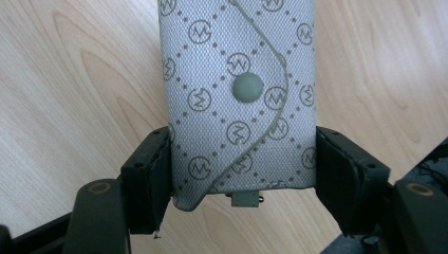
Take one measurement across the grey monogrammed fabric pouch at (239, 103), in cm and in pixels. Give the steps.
Actual size ≈ 5.0 cm
Edges: (168, 105), (313, 102)
Apparent size = √((313 - 168)² + (105 - 102)²) = 145 px
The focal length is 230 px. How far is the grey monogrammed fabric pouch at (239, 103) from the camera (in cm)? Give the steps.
Depth = focal length × actual size / apparent size = 230 × 5.0 / 145 = 7.9 cm
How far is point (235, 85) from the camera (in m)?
0.07
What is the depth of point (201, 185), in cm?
7.8
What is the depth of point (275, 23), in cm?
7.5
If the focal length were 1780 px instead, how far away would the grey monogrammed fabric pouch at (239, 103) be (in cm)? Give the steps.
Depth = focal length × actual size / apparent size = 1780 × 5.0 / 145 = 61.4 cm
